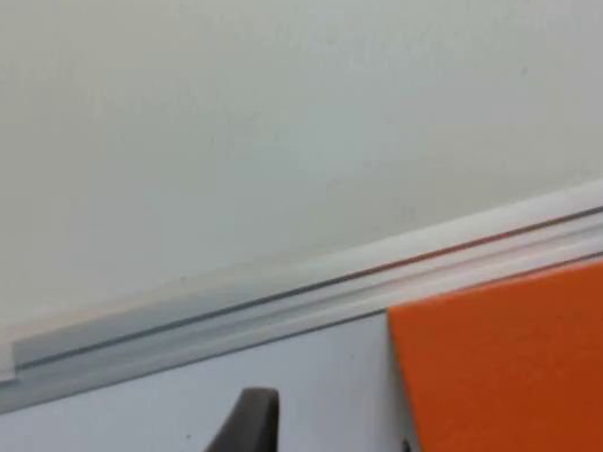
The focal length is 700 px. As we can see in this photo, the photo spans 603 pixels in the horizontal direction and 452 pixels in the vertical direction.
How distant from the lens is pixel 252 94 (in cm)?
18.9

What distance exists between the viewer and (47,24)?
19.7 centimetres

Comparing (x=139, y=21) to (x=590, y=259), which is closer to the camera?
(x=590, y=259)

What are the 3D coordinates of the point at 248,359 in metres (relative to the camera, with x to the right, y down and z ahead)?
(-0.013, 0.034, 0.176)

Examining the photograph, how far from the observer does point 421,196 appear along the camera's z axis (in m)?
0.18

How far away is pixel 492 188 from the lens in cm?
17.8

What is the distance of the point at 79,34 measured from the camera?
196 millimetres

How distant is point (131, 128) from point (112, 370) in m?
0.07

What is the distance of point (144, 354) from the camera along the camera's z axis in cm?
17.9

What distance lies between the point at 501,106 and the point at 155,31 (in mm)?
95

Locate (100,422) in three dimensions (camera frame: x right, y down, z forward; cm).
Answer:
(-5.2, 5.0, 17.8)

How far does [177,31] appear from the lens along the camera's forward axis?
19.3cm

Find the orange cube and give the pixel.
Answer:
[542,388]

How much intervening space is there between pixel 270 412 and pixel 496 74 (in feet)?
0.38

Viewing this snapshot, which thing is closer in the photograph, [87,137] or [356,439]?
[356,439]

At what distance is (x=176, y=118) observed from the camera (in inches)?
7.49

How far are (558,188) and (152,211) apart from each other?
0.10 m
